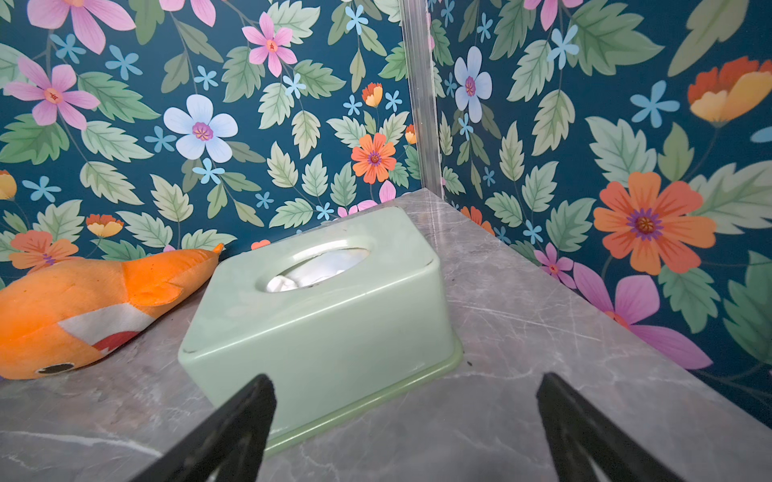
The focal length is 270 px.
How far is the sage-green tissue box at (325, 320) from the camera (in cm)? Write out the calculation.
Physical size: about 16.6 cm
Edges: (195, 382), (440, 267)
Size in the image = sqrt((440 - 195)^2 + (382 - 267)^2) = 271 px
Distance from the camera = focal length * physical size / size in the image = 270 * 16.6 / 271 = 16.5 cm
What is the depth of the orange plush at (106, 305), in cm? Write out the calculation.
Physical size: about 9.3 cm
Edges: (94, 260), (118, 348)
Size in the image = sqrt((118 - 94)^2 + (348 - 260)^2) = 91 px
Distance from the camera = focal length * physical size / size in the image = 270 * 9.3 / 91 = 27.6 cm
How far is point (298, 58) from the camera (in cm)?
39.5
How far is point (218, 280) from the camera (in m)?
0.211
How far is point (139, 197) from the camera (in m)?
0.388
